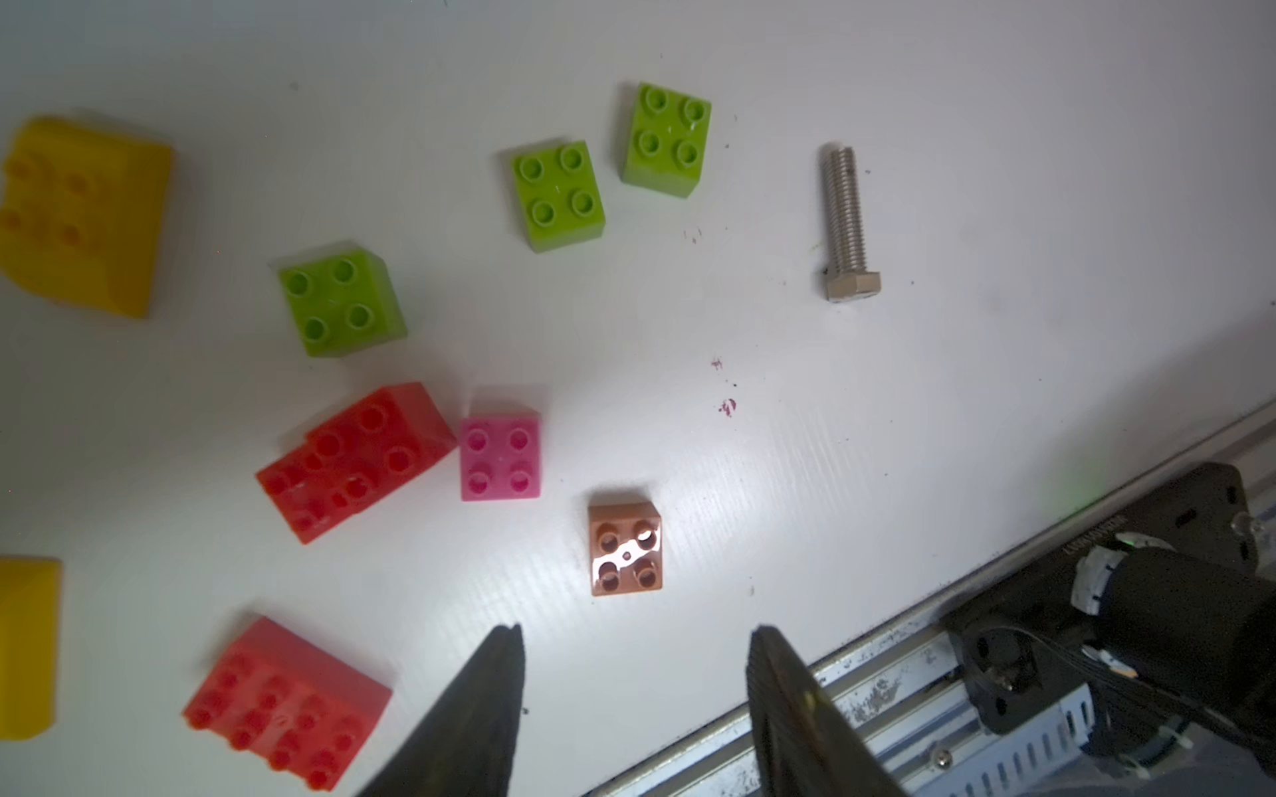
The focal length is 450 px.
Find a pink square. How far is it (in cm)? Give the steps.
Location: (502, 459)
Endpoints: (498, 416), (502, 499)
Span in pixels = √((502 - 498)² + (499 - 416)²) = 83 px
True span ≈ 3.2 cm
Depth = focal length × true span / span in pixels = 450 × 3.2 / 83 = 17.3 cm
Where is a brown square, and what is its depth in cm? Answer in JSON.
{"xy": [623, 549], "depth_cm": 19.2}
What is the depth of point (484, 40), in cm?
18.2
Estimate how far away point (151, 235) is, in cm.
16.6
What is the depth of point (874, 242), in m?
0.218
